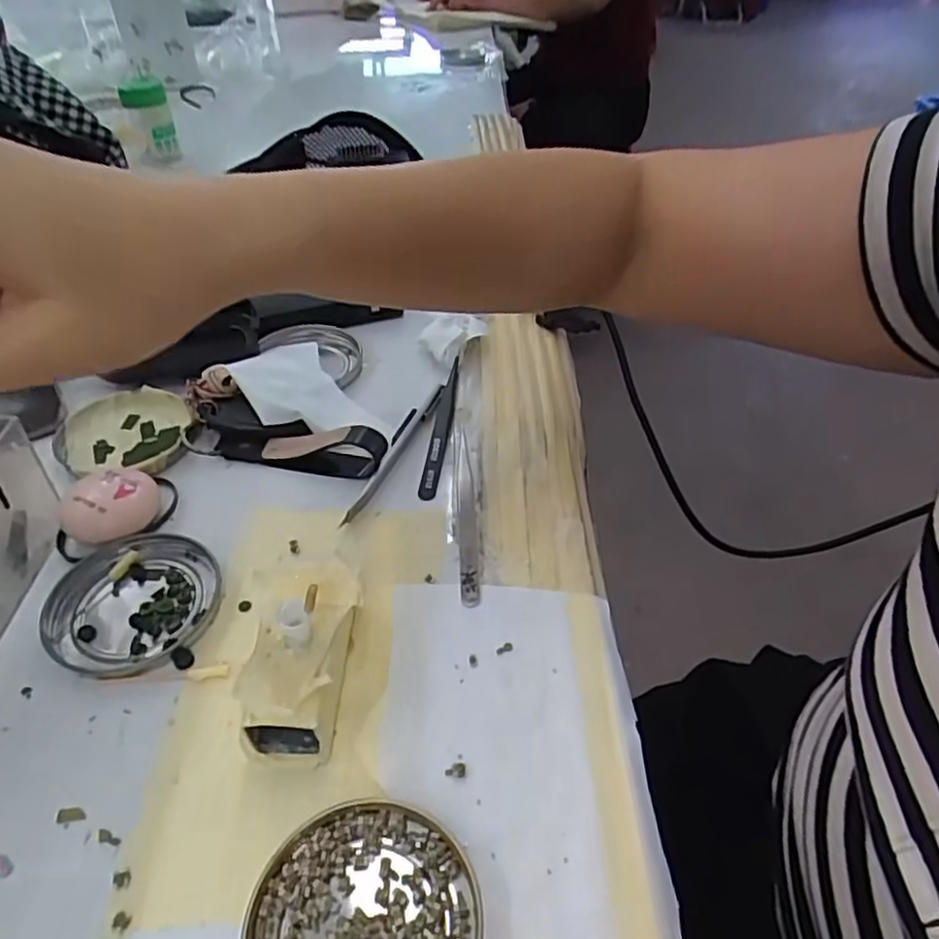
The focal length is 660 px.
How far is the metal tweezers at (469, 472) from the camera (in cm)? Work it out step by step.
Edge pixels: (468, 341), (466, 606)
Actual size parallel to the image plane ~ 16.5 cm
Size in pixels = sqrt((468 - 466)**2 + (606 - 341)**2) = 265 px
Distance = focal length * actual size / size in pixels = 660 * 16.5 / 265 = 41.1 cm
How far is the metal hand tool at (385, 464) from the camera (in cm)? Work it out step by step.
Edge pixels: (440, 384), (346, 525)
Actual size parallel to the image plane ~ 10.3 cm
Size in pixels = sqrt((440 - 346)**2 + (525 - 384)**2) = 169 px
Distance = focal length * actual size / size in pixels = 660 * 10.3 / 169 = 40.2 cm
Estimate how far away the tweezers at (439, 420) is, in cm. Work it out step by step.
Edge pixels: (457, 356), (426, 501)
Actual size parallel to the image plane ~ 9.5 cm
Size in pixels = sqrt((457 - 426)**2 + (501 - 356)**2) = 148 px
Distance = focal length * actual size / size in pixels = 660 * 9.5 / 148 = 42.4 cm
